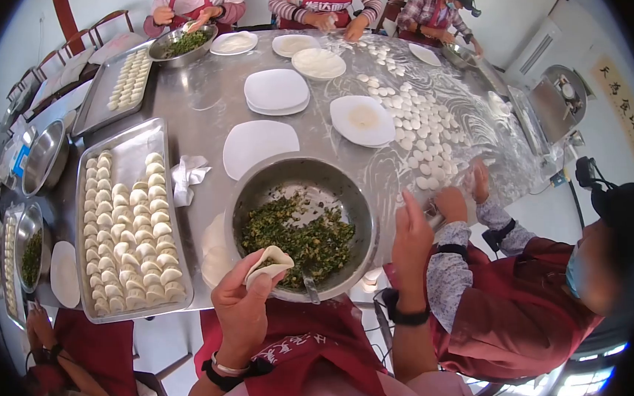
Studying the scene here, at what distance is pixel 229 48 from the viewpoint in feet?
2.27

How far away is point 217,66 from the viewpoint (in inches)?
26.12

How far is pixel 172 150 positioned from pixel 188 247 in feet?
0.94

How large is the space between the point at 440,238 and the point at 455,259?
8.3cm

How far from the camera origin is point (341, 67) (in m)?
0.66

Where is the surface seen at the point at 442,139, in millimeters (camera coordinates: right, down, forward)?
(447, -207, 701)

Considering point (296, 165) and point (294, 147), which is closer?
point (296, 165)

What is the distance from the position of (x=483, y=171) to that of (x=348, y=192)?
1.290ft

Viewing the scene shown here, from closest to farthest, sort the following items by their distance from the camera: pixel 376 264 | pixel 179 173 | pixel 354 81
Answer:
pixel 179 173
pixel 376 264
pixel 354 81

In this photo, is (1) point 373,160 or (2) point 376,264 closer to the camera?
(2) point 376,264

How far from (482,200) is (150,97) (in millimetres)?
1144

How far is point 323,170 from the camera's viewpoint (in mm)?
490

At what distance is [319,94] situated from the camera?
66.1 cm

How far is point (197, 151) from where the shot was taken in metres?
0.52

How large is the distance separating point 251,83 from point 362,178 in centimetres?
42.7

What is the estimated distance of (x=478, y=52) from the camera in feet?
4.33

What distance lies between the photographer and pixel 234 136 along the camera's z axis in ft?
1.70

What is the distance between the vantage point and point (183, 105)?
57.1 centimetres

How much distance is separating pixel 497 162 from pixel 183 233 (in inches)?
46.70

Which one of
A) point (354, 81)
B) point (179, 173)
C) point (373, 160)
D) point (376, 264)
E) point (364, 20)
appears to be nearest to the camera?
point (179, 173)

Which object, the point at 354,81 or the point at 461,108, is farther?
the point at 461,108

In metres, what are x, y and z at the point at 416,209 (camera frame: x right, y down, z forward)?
(0.155, 0.019, 0.330)

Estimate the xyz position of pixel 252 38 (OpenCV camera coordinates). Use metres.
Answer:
(-0.262, -0.645, 0.726)
